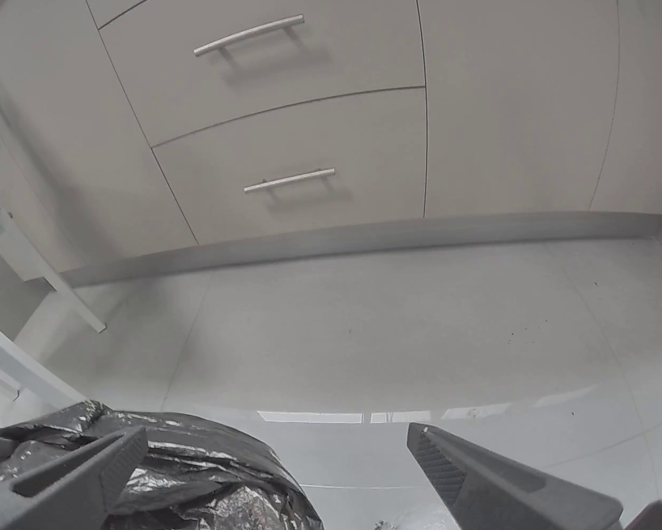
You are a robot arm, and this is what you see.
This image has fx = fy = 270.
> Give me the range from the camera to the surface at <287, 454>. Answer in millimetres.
Approximately 320 mm.
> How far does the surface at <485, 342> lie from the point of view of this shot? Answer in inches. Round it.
Somewhere near 17 in.
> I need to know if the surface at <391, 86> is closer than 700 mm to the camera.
Yes
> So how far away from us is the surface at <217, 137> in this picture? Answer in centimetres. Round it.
That's 40 cm.
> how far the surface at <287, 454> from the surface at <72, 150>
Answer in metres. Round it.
About 0.66 m apart.
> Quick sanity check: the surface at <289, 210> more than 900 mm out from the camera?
No
